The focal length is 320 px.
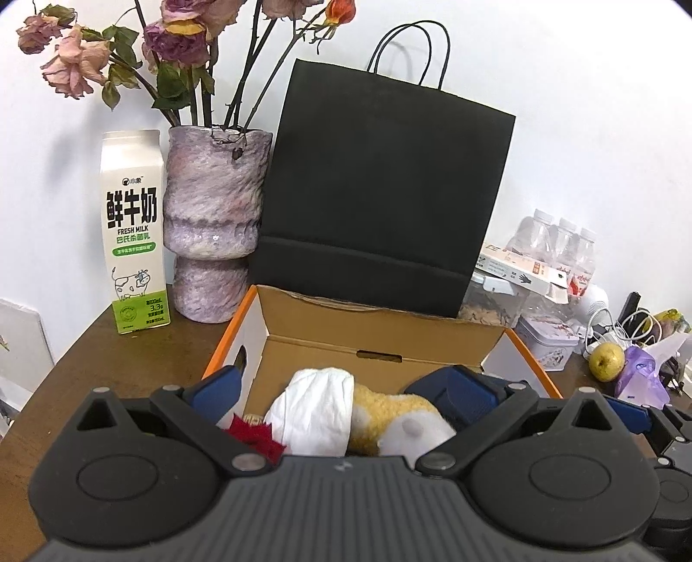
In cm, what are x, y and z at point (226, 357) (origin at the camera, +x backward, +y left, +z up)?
(-24.8, 9.6, -5.6)

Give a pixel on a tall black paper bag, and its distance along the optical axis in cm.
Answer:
(381, 195), 33.3 cm

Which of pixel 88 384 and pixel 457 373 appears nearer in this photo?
pixel 457 373

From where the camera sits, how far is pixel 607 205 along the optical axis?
453 mm

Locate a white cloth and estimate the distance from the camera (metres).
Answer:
[315,407], 0.232 metres

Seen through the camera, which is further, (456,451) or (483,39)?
(483,39)

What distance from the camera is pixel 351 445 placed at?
0.22m

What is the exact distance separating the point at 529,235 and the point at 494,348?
0.20m

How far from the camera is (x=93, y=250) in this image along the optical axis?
0.45 meters

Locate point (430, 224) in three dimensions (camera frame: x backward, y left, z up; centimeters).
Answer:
(-34.5, -9.6, 7.1)

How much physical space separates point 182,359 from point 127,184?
0.20 meters

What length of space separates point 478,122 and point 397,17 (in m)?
0.21

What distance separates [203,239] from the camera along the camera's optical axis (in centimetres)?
32.4

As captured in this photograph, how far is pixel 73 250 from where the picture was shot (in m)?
0.44

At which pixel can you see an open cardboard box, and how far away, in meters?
(381, 322), 0.379 meters

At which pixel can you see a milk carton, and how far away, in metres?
(134, 229), 0.288 metres

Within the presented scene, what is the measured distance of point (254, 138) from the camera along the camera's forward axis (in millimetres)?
306

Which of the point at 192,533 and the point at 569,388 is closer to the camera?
the point at 192,533

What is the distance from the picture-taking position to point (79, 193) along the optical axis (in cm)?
40.0

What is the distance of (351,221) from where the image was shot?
1.132ft

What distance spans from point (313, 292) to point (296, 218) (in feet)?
0.29
